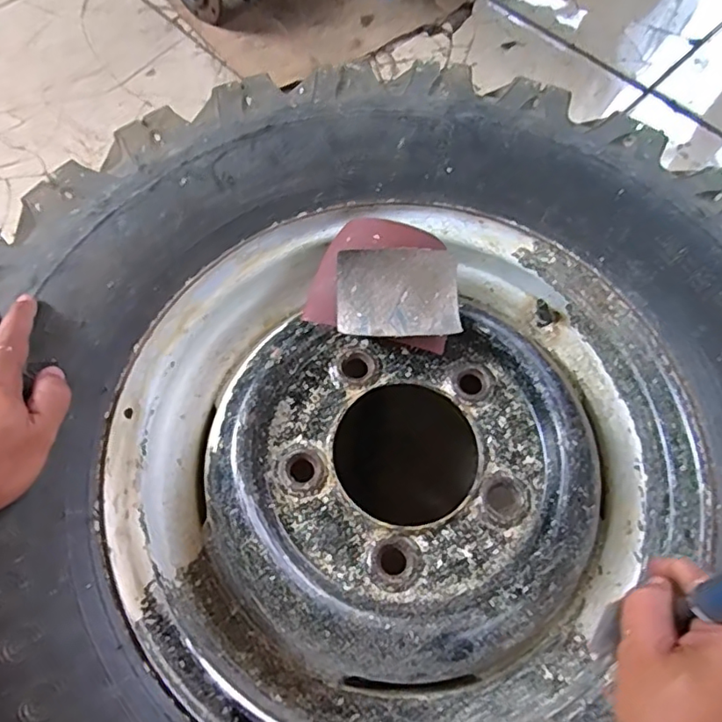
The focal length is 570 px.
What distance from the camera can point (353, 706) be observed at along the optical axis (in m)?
0.397

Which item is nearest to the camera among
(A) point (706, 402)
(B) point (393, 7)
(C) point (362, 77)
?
(A) point (706, 402)

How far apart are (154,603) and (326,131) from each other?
0.408 meters

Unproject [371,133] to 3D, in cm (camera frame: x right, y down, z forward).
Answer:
(1.0, -20.6, 51.4)

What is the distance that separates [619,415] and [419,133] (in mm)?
303

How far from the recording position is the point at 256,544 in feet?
1.330

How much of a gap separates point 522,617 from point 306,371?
9.66 inches

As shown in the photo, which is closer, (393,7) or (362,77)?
(362,77)

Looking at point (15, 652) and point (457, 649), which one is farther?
point (457, 649)

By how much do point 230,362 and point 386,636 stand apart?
10.12 inches

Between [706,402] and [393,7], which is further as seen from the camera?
[393,7]

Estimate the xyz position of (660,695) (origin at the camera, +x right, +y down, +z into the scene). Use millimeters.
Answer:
(140, 156, 265)

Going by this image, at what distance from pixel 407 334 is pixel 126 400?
0.738 feet

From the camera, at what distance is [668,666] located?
27.1 centimetres

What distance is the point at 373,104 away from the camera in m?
0.521

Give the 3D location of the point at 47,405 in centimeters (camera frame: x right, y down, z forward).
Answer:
(-21.0, 3.0, 38.2)

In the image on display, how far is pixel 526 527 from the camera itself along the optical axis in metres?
0.428

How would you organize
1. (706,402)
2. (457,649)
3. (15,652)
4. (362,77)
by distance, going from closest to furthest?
1. (15,652)
2. (457,649)
3. (706,402)
4. (362,77)

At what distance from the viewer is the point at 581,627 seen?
0.420 meters

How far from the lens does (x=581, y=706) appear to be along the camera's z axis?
0.369 meters

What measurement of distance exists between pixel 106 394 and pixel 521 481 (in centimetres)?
32.4

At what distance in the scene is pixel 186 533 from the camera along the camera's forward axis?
44.3 centimetres

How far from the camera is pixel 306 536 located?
1.393 ft
